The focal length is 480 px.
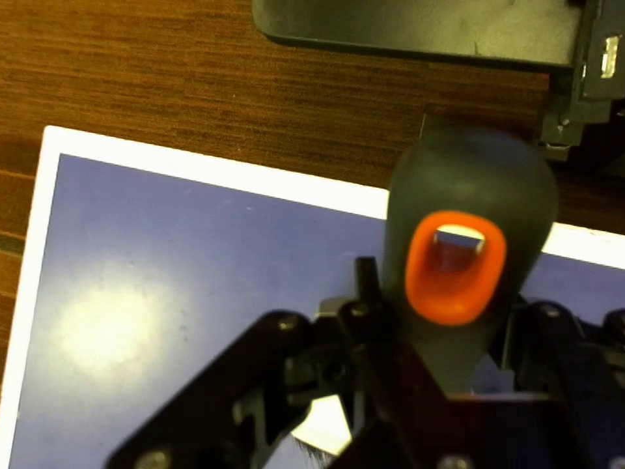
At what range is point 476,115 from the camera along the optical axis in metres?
1.130

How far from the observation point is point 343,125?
1.234 m

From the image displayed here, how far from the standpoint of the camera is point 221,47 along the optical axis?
4.424 feet

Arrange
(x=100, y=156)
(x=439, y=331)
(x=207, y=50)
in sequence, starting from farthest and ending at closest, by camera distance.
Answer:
(x=207, y=50) → (x=100, y=156) → (x=439, y=331)

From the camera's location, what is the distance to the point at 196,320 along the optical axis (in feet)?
1.245

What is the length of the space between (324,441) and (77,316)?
0.235 meters

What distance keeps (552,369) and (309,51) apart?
4.188ft

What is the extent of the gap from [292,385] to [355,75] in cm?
120.0

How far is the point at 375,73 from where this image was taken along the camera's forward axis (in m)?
1.206

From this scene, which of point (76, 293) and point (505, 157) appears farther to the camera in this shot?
point (76, 293)

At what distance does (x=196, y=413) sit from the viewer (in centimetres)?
9.0

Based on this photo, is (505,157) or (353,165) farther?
(353,165)

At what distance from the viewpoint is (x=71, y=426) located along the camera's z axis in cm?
41.6

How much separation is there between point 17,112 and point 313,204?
62.44 inches

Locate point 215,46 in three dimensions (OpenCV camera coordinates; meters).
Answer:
(-0.269, -0.526, 1.353)

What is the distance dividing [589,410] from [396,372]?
0.034m

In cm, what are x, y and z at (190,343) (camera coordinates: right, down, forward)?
(-9.6, 8.6, 38.1)

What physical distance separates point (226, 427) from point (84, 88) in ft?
5.356

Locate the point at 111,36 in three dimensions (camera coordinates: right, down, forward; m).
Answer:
(-0.602, -0.593, 1.464)

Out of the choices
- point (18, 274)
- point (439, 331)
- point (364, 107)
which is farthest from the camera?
point (18, 274)

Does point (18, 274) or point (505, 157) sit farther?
point (18, 274)

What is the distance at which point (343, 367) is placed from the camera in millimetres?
121

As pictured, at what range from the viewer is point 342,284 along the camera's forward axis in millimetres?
342
